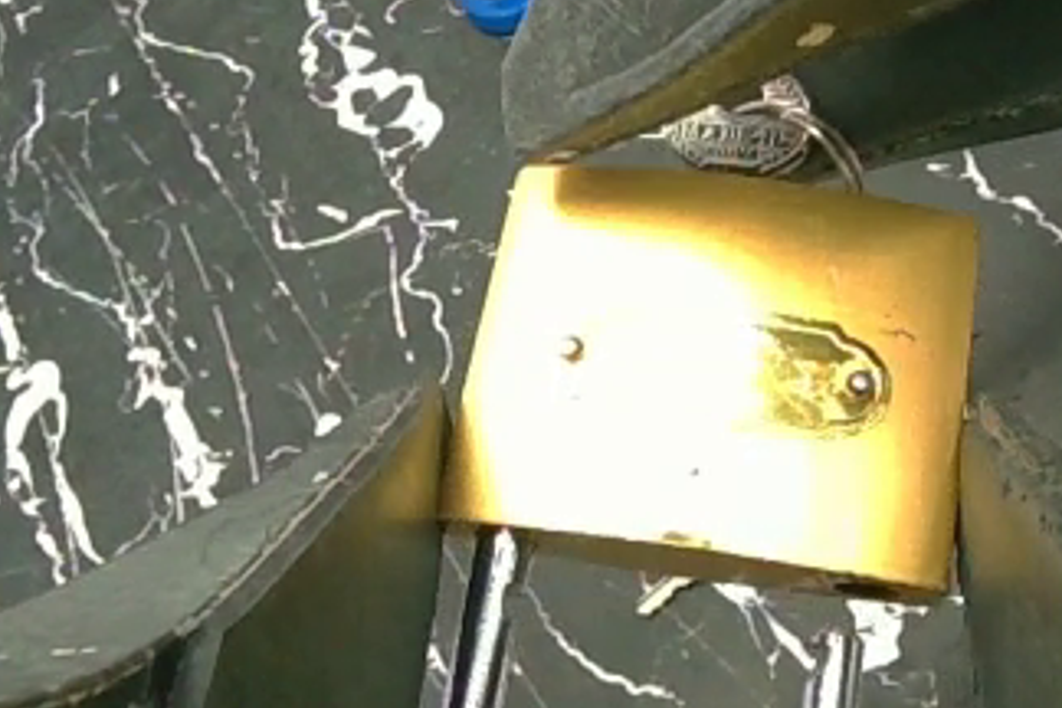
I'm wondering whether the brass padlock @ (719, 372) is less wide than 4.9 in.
yes
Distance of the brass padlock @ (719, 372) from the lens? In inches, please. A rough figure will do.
6 in
